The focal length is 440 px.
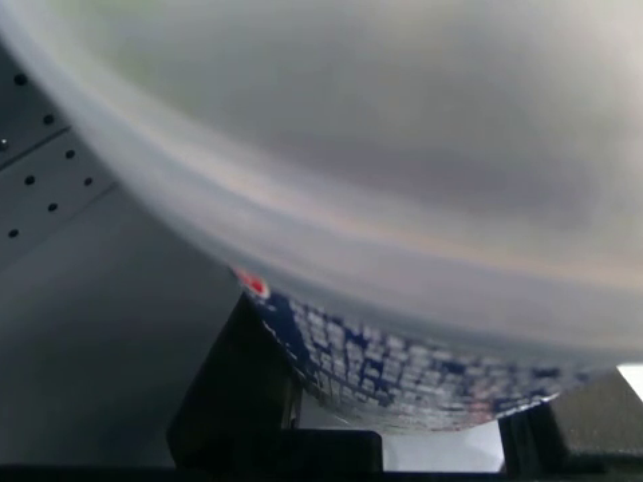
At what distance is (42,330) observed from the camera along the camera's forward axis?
8.98 inches

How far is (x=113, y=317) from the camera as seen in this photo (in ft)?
0.770

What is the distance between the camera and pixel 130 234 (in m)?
0.262

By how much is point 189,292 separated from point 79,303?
0.055 m

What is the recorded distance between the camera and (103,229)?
263 mm

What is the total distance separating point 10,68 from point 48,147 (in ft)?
0.136

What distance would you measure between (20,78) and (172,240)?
10.3 centimetres

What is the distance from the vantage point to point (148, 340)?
230 millimetres

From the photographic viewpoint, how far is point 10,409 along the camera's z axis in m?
0.207

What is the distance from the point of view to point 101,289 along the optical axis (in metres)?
0.243

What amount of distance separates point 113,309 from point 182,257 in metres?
0.045

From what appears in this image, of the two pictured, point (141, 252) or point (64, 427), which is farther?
point (141, 252)

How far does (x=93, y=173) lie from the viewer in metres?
0.261

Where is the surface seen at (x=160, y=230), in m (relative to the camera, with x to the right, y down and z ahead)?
(-0.094, -0.006, 0.264)

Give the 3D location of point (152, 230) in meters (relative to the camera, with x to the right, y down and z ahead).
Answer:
(-0.099, -0.006, 0.265)

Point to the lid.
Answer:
[437, 159]

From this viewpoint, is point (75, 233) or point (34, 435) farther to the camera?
point (75, 233)
